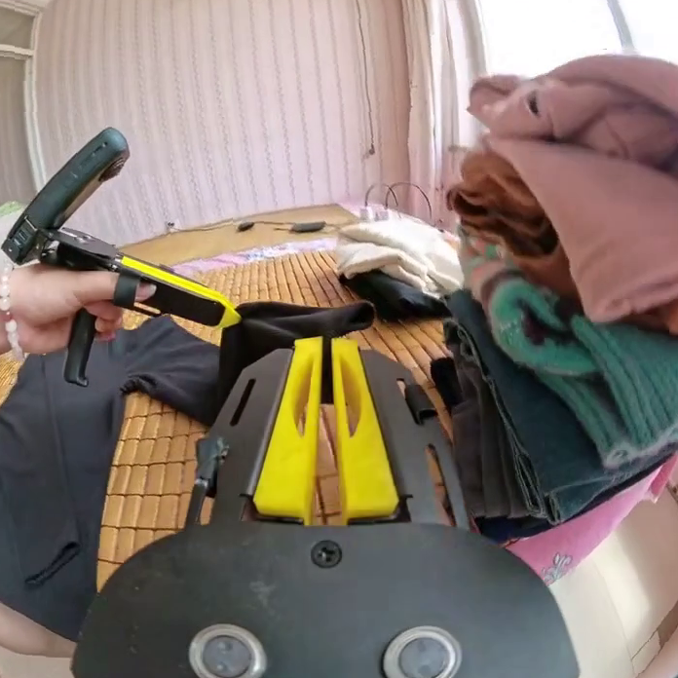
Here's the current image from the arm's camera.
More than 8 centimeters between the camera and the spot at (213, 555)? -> nope
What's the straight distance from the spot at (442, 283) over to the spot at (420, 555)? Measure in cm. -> 50.3
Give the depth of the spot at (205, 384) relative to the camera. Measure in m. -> 0.334
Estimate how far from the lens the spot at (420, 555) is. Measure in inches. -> 1.7
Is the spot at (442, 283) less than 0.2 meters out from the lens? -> nope
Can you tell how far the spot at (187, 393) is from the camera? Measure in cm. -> 32.0
